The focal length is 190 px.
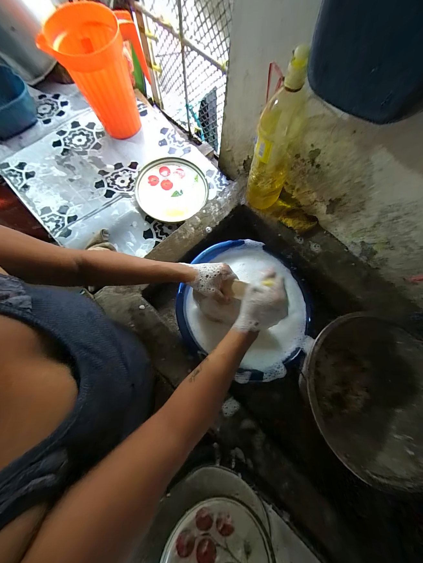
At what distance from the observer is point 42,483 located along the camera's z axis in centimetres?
13.6

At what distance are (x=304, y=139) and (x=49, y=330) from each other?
54.9 cm

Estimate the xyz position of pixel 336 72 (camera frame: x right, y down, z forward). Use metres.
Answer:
(0.164, -0.274, 0.249)

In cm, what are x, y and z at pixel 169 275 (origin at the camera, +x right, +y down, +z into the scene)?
(-8.3, -1.3, 37.9)

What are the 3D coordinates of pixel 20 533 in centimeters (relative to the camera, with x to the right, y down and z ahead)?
(-11.9, 15.7, 11.8)

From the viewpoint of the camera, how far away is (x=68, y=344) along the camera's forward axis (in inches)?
8.17

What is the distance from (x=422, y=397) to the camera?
0.435 metres

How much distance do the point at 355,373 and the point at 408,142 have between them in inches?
21.48

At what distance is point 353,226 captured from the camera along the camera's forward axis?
1.545ft

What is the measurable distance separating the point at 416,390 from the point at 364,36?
0.656 meters

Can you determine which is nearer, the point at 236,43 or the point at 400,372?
the point at 236,43

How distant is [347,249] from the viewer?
1.728ft

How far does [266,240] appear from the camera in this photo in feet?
1.820

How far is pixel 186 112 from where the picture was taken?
67.6 cm

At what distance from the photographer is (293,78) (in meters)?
0.290

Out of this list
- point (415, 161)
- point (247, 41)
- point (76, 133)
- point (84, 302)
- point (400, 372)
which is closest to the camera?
point (84, 302)

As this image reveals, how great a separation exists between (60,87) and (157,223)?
73.5cm

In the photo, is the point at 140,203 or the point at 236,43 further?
the point at 140,203

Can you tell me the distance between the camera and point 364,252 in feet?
1.643

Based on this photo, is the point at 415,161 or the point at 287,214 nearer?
the point at 415,161

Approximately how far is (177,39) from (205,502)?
1.111 m

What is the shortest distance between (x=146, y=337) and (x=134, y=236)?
0.299m

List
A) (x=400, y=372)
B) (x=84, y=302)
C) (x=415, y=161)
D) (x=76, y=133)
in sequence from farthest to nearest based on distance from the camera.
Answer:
1. (x=76, y=133)
2. (x=400, y=372)
3. (x=415, y=161)
4. (x=84, y=302)
